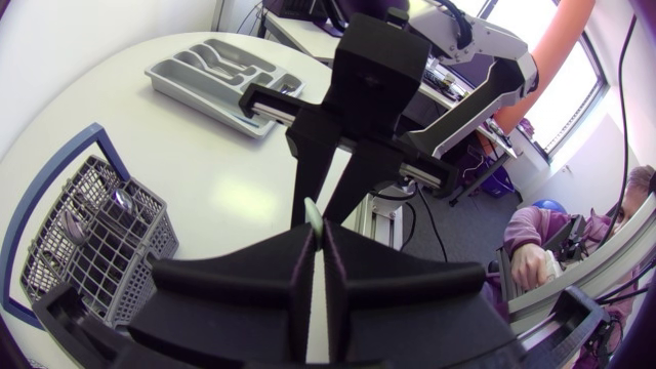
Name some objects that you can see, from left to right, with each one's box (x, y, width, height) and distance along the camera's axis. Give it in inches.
metal spoon: [113, 189, 24, 26], 7.4 in
gray cutlery tray: [146, 39, 158, 99], 18.8 in
computer keyboard: [423, 70, 25, 20], 54.3 in

